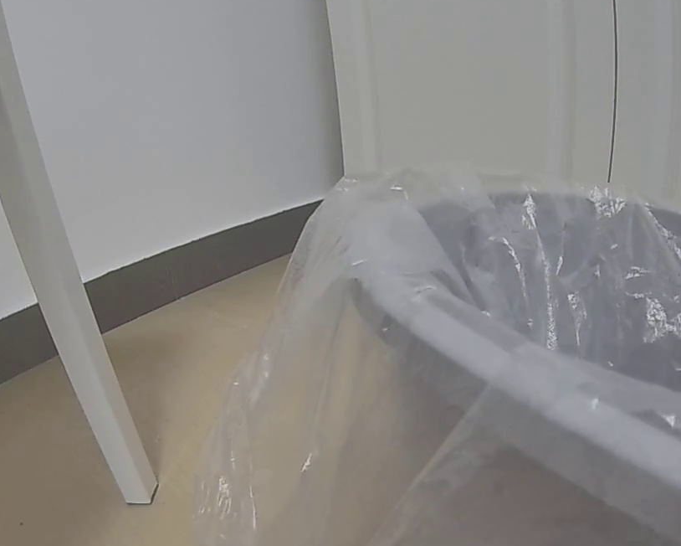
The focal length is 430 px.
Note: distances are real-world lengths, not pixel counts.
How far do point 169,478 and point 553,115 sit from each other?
58.6 cm

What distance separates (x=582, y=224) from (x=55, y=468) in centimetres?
47.9

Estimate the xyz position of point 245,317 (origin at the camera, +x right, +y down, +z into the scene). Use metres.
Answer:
(-0.147, 0.067, 0.666)

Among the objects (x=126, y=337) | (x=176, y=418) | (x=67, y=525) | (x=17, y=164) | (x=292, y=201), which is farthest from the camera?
(x=292, y=201)

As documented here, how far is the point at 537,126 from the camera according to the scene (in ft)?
1.754

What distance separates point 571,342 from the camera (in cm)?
21.1

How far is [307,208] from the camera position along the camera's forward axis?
0.982 metres

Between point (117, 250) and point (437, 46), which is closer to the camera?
point (437, 46)

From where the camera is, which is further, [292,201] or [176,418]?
[292,201]

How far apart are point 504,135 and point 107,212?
0.577m

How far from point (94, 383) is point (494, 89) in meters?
0.561

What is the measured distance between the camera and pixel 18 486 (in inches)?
12.40

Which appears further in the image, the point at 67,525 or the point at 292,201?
the point at 292,201

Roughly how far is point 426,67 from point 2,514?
0.736 metres

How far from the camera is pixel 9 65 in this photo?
0.206m

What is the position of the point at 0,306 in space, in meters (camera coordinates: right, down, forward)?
(-0.487, 0.018, 0.510)

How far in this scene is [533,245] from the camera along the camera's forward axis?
0.213 metres

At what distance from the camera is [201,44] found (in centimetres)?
72.4

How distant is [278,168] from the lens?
90.5 cm

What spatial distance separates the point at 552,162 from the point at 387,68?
0.261 meters

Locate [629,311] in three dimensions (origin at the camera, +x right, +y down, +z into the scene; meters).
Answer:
(0.141, 0.010, 0.199)

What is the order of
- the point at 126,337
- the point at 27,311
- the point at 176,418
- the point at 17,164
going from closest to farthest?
the point at 17,164, the point at 176,418, the point at 27,311, the point at 126,337

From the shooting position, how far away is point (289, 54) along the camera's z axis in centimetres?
87.6
